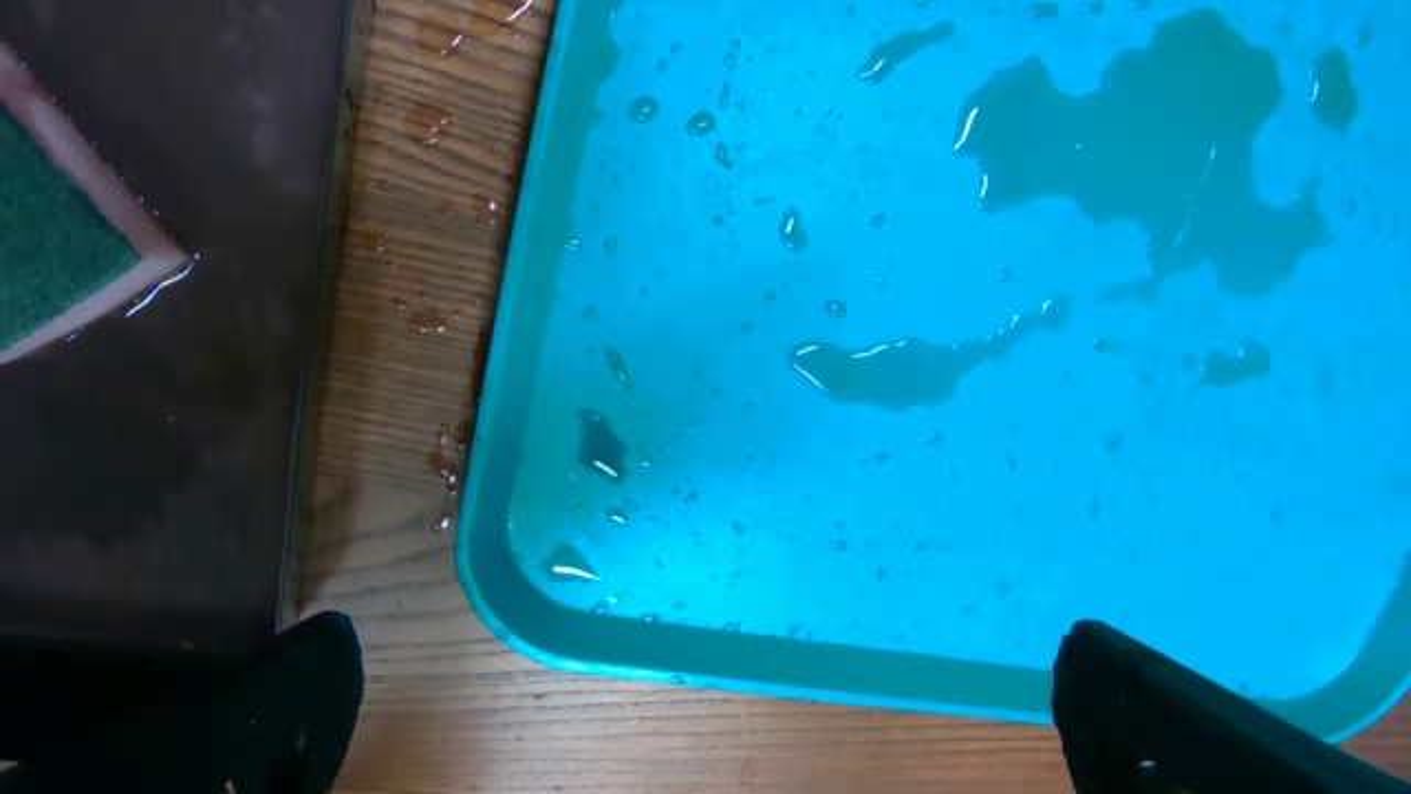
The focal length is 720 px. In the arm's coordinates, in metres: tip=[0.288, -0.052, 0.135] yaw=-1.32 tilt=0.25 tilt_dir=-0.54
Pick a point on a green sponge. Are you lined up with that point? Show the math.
Green sponge: pixel (67, 254)
Going straight down, the gripper lands at: (626, 382)
Gap right in the image ≈ -0.134 m
Gap up in the image ≈ 0.044 m
Image right, in the arm's axes = (cos(yaw), sin(yaw)) = (cos(-1.32), sin(-1.32)) = (0.248, -0.969)
Image up, in the arm's axes = (-sin(yaw), cos(yaw)) = (0.969, 0.248)
Move = gap right * image right + gap up * image up = -0.134 * (0.248, -0.969) + 0.044 * (0.969, 0.248) = (0.009, 0.141) m
New position = tip + move = (0.288, -0.052) + (0.009, 0.141) = (0.297, 0.089) m
Length of the move = sqrt(0.009^2 + 0.141^2) = 0.141 m
Lined up (within 0.02 m)? 0.141 >= 0.02, so no
